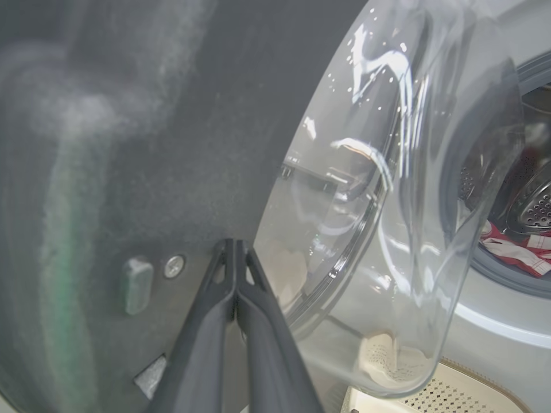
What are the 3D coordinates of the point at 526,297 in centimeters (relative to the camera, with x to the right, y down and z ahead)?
(35.1, 12.8, 43.0)

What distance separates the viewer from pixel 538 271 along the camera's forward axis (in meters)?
0.427

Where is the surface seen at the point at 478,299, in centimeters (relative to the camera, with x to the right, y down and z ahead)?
(30.6, 14.2, 46.3)

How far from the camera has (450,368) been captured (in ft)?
1.593

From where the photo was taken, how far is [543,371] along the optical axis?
1.443ft

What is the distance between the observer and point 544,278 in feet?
1.367

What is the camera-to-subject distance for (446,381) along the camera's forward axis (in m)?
0.494

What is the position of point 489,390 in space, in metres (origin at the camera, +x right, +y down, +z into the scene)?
(0.330, 0.286, 0.467)

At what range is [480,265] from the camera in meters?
0.444

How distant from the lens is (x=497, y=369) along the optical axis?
0.474 m

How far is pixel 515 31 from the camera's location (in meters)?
0.321

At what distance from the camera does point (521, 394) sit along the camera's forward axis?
471mm
